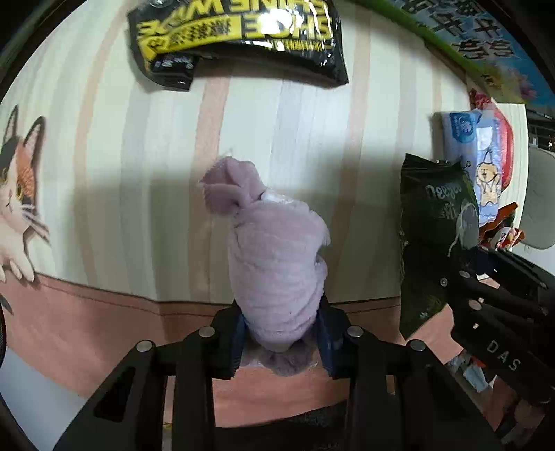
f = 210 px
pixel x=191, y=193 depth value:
96 mm.
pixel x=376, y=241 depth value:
132 mm.
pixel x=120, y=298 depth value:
105 mm.
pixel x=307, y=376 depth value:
169 mm.
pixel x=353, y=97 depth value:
96 mm.
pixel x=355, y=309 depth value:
149 mm.
